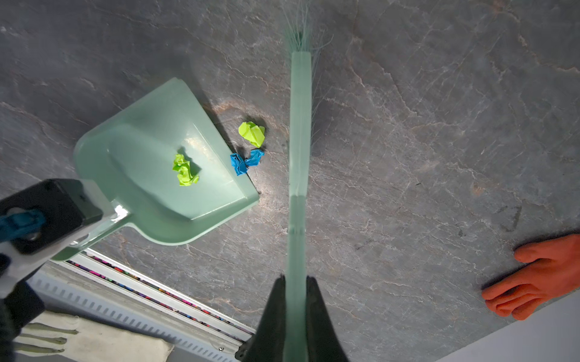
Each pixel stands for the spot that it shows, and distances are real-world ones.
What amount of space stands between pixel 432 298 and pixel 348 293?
14.5cm

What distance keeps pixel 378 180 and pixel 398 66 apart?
0.116 metres

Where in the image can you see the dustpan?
[150, 194]

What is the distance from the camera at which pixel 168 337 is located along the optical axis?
1.216 feet

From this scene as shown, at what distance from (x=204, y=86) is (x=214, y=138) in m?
0.050

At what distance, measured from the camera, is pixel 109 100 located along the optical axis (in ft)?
0.672

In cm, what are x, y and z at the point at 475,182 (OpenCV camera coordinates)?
(22.5, 0.9, 25.1)

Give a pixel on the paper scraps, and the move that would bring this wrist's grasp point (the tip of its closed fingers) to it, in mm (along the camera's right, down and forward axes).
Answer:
[185, 170], offset (-120, -54, 134)

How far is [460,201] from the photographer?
262 mm

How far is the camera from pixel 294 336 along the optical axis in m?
0.070

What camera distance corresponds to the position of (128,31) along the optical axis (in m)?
0.182

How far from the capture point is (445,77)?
7.95 inches

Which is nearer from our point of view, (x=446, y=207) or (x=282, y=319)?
(x=282, y=319)

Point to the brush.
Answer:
(300, 125)

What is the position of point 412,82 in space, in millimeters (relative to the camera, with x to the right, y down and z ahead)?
(118, -86, 203)

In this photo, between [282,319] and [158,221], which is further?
[158,221]

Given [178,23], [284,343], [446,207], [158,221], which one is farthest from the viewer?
[446,207]

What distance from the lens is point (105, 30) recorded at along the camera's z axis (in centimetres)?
18.1

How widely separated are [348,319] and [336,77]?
14.56 inches

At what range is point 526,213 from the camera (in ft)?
0.893

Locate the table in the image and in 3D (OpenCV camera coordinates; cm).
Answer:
(423, 141), at (14.6, -3.5, 22.8)
